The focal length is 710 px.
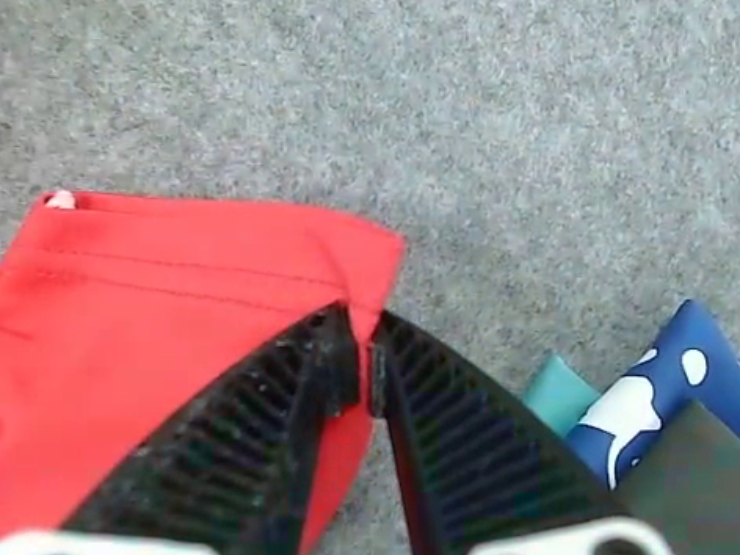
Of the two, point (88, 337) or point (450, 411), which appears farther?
point (88, 337)

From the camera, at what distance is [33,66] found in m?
0.192

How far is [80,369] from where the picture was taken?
0.168m

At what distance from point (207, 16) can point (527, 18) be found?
97 mm

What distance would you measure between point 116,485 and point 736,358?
0.639 ft

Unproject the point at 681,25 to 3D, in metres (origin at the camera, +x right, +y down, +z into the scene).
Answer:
(0.104, -0.084, 0.229)

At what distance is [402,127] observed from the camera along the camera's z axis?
213 mm

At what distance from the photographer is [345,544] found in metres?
0.218

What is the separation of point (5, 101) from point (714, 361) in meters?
0.216

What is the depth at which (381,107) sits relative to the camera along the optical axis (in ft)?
0.692

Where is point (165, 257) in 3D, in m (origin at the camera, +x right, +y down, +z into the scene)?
(-0.048, -0.005, 0.169)

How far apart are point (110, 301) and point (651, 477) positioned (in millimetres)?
151

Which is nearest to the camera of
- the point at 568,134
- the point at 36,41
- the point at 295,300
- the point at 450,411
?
the point at 450,411

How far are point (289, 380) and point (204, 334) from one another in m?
0.052

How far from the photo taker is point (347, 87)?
0.684 ft

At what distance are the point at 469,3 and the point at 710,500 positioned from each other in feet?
0.521

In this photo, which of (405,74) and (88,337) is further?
(405,74)

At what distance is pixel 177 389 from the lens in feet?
0.533

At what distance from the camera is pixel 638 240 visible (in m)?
0.232

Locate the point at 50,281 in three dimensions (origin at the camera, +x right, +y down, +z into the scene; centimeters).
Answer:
(-7.5, 0.1, 17.3)

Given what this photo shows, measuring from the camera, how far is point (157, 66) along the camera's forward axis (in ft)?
0.649

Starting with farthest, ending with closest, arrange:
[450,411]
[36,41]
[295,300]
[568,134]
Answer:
[568,134]
[36,41]
[295,300]
[450,411]

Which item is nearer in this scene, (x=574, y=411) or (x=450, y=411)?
(x=450, y=411)
